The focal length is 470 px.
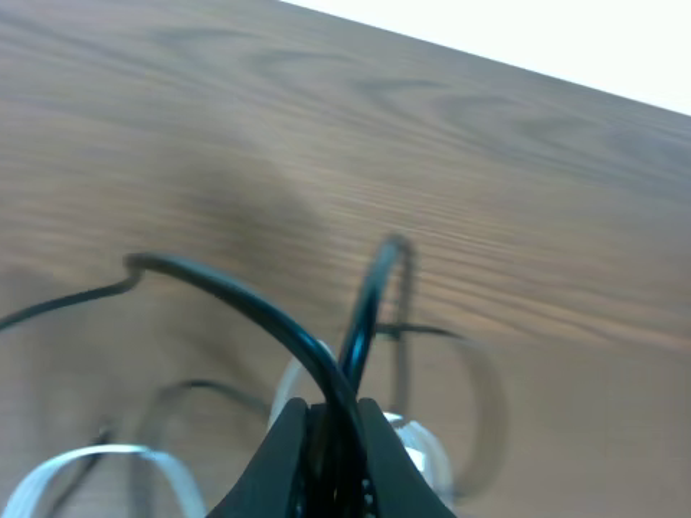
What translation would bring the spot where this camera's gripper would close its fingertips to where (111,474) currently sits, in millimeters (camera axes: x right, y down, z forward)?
(-136, 95, 178)

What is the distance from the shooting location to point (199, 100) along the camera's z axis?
409mm

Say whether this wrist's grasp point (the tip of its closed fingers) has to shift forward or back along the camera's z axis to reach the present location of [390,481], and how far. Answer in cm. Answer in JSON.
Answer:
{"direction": "back", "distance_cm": 3.3}

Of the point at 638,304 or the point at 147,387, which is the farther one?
the point at 638,304

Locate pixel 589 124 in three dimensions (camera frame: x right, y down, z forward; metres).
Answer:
(0.301, -0.166, 0.581)

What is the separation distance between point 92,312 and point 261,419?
0.134 meters

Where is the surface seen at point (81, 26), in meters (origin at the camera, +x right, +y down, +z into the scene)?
(-0.233, -0.205, 0.402)

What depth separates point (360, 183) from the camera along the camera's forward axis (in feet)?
1.398

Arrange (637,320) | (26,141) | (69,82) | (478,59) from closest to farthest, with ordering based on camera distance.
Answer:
(26,141) < (69,82) < (637,320) < (478,59)

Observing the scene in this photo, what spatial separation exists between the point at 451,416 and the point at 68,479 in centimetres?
26.0

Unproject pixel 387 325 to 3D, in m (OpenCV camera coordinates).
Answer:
(0.034, 0.053, 0.374)

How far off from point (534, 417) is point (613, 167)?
1.114 ft

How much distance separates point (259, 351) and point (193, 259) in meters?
0.085

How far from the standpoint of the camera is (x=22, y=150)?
0.339 metres

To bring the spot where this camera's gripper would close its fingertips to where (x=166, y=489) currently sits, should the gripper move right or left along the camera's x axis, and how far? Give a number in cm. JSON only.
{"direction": "left", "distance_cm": 10.5}

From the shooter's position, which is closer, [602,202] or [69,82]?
[69,82]

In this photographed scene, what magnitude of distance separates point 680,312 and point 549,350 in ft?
0.606

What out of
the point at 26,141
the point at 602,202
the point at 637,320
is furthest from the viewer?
the point at 602,202

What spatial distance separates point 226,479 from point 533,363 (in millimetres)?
266

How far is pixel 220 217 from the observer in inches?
14.46

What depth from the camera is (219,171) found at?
0.384 metres

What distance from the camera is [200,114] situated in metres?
0.402

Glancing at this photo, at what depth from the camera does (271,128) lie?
16.55 inches

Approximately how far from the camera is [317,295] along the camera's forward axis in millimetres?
365

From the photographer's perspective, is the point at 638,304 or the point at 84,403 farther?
the point at 638,304

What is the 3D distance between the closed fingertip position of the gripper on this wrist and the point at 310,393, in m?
0.245

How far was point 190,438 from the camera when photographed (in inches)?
11.63
